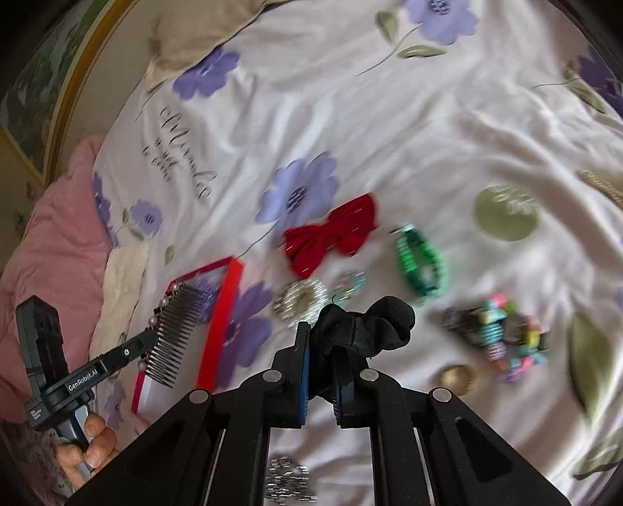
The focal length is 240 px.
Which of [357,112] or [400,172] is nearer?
[400,172]

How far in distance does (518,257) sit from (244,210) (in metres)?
0.417

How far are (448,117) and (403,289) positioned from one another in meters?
0.265

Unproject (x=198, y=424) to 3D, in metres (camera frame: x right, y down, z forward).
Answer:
(-0.034, 0.045, 0.051)

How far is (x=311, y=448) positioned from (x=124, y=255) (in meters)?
0.817

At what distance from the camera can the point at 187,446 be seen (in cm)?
4.2

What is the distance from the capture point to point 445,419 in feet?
0.172

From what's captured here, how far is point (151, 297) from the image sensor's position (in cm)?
50.5

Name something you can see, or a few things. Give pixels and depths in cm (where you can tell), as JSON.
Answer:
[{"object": "black scrunchie", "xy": [366, 323], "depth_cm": 9.3}, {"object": "pink pillow", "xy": [58, 249]}, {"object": "gold ring", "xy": [458, 377]}]

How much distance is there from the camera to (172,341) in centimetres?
20.0

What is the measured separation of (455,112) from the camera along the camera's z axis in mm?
251

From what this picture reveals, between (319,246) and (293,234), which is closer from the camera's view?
(319,246)

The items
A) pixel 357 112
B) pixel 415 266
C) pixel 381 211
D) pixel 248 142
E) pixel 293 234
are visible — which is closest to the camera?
pixel 415 266

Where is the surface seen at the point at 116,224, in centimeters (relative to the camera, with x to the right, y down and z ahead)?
(-71.0, -14.8, 61.4)

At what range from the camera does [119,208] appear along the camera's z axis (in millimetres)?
569

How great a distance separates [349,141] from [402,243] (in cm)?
21.5

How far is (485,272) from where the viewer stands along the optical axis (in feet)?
0.510

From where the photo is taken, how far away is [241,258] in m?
0.382
